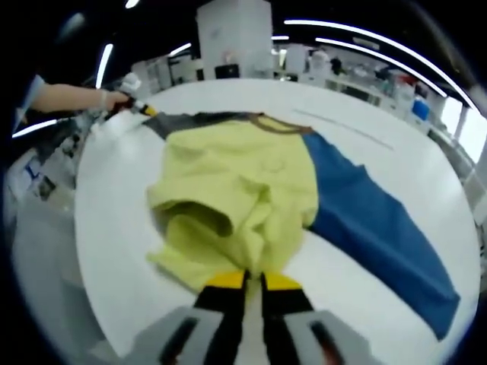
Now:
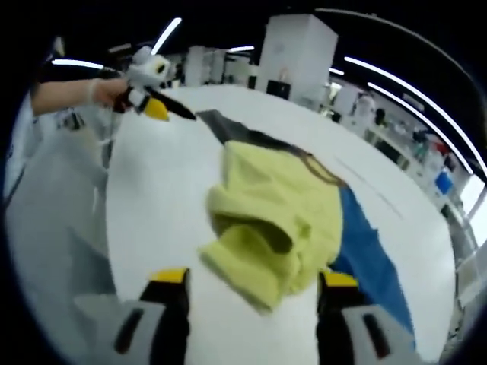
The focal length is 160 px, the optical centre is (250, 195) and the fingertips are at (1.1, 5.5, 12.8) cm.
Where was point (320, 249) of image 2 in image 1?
[291, 210]
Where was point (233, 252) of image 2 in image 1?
[181, 249]
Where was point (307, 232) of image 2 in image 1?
[266, 195]
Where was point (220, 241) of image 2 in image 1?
[166, 240]
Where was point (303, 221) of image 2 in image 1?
[256, 185]
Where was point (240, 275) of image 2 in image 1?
[192, 274]
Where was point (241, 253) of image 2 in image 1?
[190, 247]
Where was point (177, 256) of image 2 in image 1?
[131, 270]
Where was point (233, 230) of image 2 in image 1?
[173, 223]
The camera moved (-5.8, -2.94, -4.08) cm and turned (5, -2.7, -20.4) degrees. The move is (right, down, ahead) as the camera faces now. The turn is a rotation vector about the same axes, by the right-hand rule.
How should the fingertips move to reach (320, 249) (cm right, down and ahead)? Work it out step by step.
In image 1: (291, 210)
Lens distortion: too large to triangulate
Estimated depth ≈ 19.4 cm
Right of the camera ≈ 9.6 cm
Down from the camera ≈ 7.4 cm
Offset = (right, down, depth) - fingertips = (9.6, 7.4, 19.4) - (1.1, 5.5, 12.8) = (8.5, 1.9, 6.6) cm
Between the fingers? no
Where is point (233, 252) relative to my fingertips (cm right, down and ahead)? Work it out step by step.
In image 1: (181, 249)
Lens distortion: too large to triangulate
Estimated depth ≈ 17.7 cm
Right of the camera ≈ -1.9 cm
Down from the camera ≈ 6.6 cm
Offset = (right, down, depth) - fingertips = (-1.9, 6.6, 17.7) - (1.1, 5.5, 12.8) = (-3.0, 1.1, 4.9) cm
Between the fingers? no
